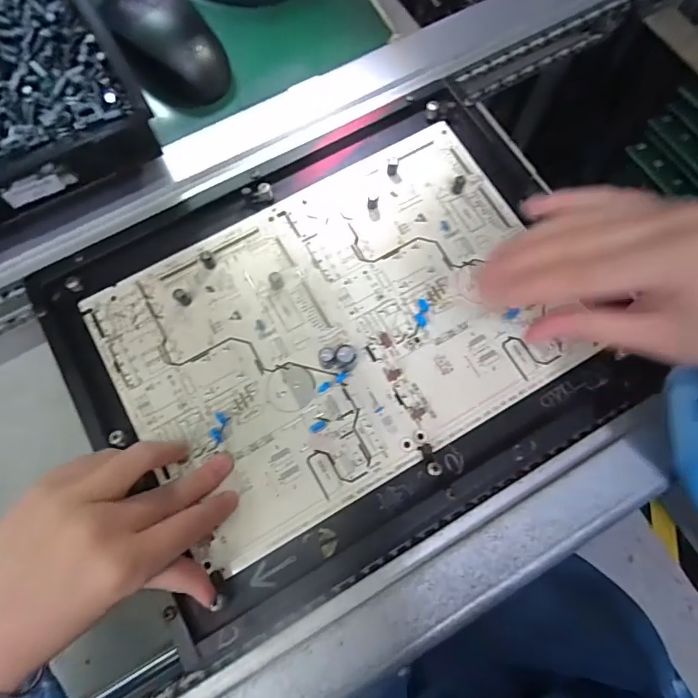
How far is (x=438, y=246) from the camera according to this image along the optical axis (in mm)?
322

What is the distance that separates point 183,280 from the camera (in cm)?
31.4

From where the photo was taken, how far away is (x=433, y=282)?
0.32 metres

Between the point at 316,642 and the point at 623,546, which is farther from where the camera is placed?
the point at 623,546

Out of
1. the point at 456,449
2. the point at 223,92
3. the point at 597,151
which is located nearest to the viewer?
the point at 456,449

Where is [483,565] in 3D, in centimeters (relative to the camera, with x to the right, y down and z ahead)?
(7.4, 11.8, 25.6)

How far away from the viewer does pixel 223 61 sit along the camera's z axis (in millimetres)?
343

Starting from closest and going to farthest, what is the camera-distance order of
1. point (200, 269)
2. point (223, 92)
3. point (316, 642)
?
point (316, 642), point (200, 269), point (223, 92)

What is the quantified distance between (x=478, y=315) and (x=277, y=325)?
0.433 feet

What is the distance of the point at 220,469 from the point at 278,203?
0.18 m

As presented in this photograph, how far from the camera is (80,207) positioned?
32.4cm

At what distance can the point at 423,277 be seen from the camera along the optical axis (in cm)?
31.6

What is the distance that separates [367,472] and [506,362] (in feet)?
0.37

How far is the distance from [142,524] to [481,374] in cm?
20.7

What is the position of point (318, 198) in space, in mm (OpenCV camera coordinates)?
(-22, -107, 334)

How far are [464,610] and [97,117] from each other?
0.36 meters

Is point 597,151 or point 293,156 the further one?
point 597,151

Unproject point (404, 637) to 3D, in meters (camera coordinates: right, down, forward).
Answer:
(0.029, 0.152, 0.246)

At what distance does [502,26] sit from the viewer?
382 millimetres

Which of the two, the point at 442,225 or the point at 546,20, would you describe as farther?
the point at 546,20

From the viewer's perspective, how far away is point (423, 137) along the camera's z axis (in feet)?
1.14

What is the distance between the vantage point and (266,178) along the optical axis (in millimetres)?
330

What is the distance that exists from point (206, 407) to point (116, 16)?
280 mm
